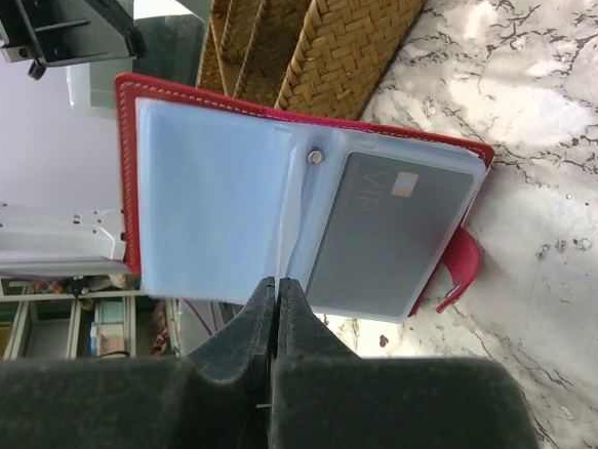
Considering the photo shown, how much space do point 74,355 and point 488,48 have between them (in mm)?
2794

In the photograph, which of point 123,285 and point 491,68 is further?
point 123,285

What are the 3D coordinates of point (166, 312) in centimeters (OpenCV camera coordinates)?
(-100.4, 66.6, 303.2)

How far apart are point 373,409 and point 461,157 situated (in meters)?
0.147

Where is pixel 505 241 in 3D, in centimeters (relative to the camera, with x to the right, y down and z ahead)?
(8.9, 0.7, 17.2)

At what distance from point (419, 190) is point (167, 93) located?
10.3 centimetres

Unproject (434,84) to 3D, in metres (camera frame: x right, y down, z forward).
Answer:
(0.071, -0.074, 0.213)

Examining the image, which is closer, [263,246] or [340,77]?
[263,246]

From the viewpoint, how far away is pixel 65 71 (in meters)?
0.726

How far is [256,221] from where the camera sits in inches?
6.55

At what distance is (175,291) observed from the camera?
0.188 m

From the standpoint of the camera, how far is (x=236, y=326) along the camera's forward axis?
0.098 m

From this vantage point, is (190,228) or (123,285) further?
(123,285)

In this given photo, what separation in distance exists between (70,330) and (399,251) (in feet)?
9.549

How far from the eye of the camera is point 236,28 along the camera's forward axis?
1.246 feet

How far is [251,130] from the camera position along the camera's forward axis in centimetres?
14.7

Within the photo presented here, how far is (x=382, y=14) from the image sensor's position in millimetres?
213

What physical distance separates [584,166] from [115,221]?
1.888 feet

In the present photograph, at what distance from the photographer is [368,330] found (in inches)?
10.55

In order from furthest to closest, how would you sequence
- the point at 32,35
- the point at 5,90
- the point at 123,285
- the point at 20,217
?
the point at 123,285 → the point at 5,90 → the point at 20,217 → the point at 32,35

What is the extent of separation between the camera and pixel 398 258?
18.1 centimetres

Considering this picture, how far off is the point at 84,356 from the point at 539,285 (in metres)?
2.780

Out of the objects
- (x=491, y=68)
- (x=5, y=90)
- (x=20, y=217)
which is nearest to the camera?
(x=491, y=68)
